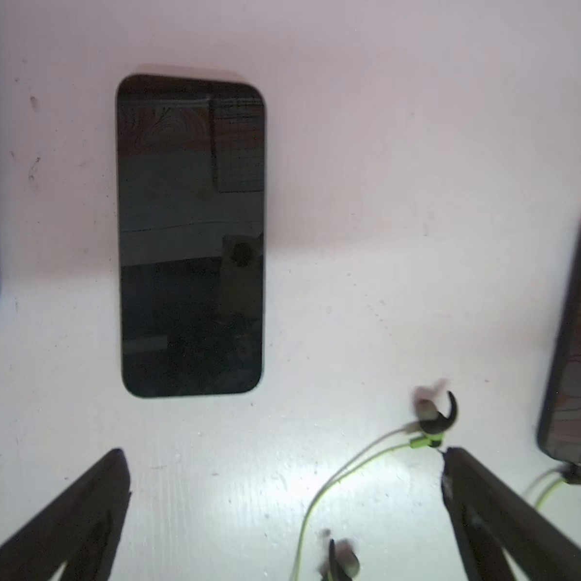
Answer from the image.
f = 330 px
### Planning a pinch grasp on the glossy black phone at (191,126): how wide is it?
7.0 centimeters

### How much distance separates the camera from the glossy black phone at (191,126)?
15.8 centimeters

